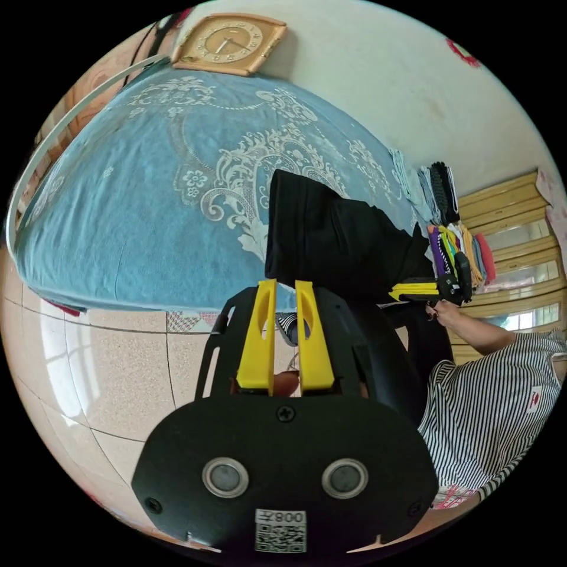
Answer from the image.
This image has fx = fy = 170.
> Give me the difference in range between the point at 191,377 and the point at 365,191, the first being farther. Round it. Spell it out.
twenty-one centimetres
> What's the distance from my viewpoint to the point at 372,176? Round it. Spell it out.
sixty-five centimetres
> Is the point at 383,179 nearer to the camera than the point at 201,280, or the other way round?
the point at 201,280
> Which would the camera see as farther away: the point at 432,268 or the point at 190,300?
the point at 432,268
